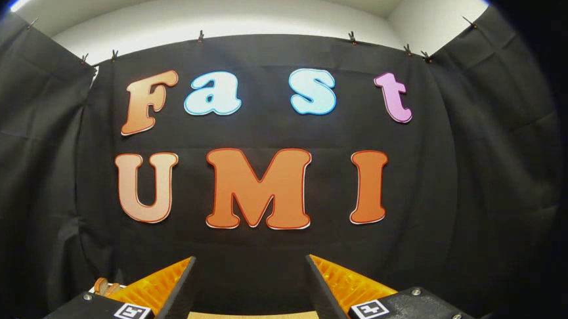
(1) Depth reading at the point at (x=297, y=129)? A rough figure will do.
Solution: roughly 76 centimetres
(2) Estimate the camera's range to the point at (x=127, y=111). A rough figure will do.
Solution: roughly 75 centimetres
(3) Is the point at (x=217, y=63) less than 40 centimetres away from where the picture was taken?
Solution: nope
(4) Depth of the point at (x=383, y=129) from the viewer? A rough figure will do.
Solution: roughly 79 centimetres
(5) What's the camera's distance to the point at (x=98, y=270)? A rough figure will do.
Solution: roughly 57 centimetres
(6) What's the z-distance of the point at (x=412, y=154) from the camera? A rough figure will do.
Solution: roughly 78 centimetres
